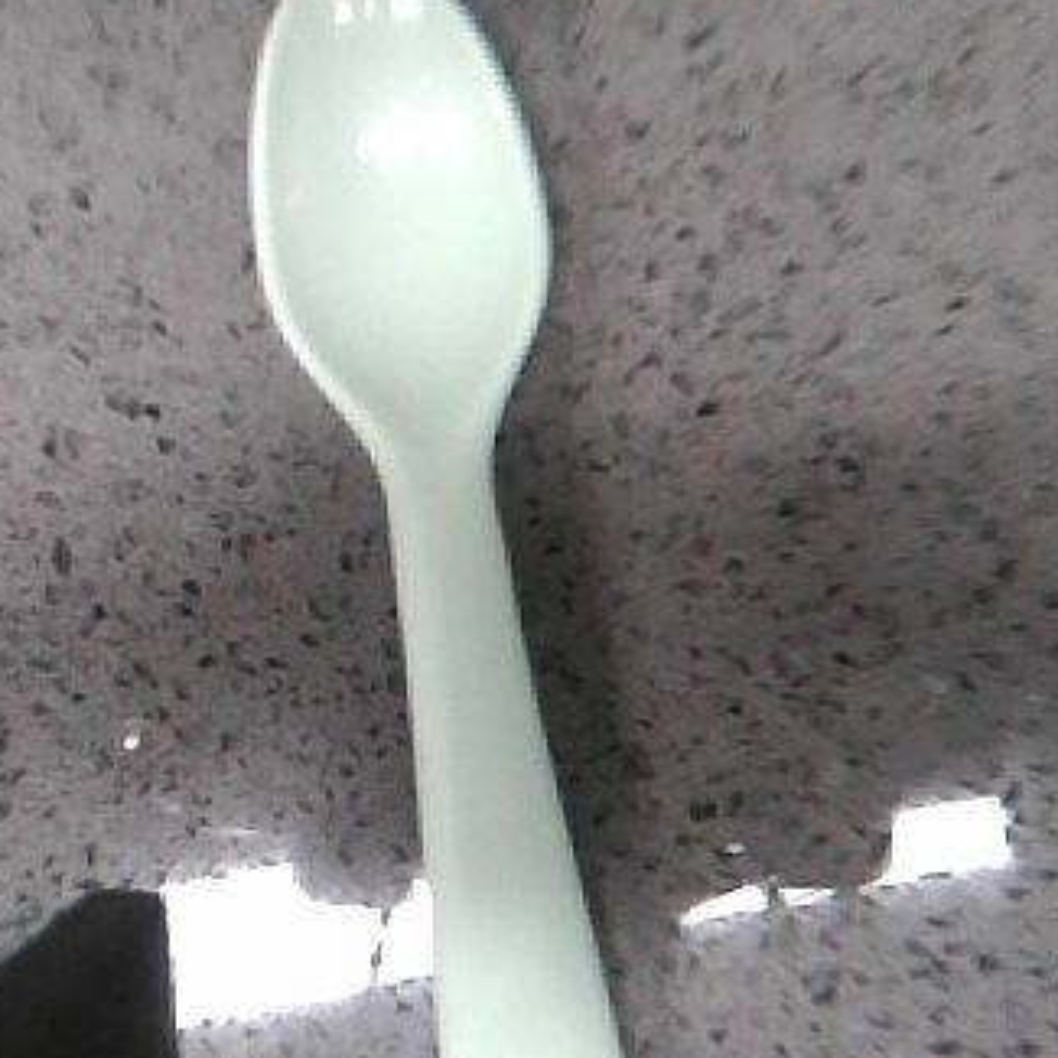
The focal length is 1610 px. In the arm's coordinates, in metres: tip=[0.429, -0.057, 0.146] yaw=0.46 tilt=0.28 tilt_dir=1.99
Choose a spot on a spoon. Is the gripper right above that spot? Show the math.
Spoon: pixel (467, 672)
Spot straight below the gripper: (592, 747)
Gap right in the picture ≈ -0.015 m
Gap up in the picture ≈ 0.011 m
Picture right, in the arm's axes = (cos(yaw), sin(yaw)) = (cos(0.46), sin(0.46)) = (0.896, 0.444)
Picture up, in the arm's axes = (-sin(yaw), cos(yaw)) = (-0.444, 0.896)
Move = gap right × picture right + gap up × picture up = -0.015 × (0.896, 0.444) + 0.011 × (-0.444, 0.896) = (-0.018, 0.003) m
Target = tip + move = (0.429, -0.057) + (-0.018, 0.003) = (0.411, -0.054) m
Length of the move = √((-0.018)² + 0.003²) = 0.018 m
Lined up (within 0.02 m)? 0.018 < 0.02, so yes
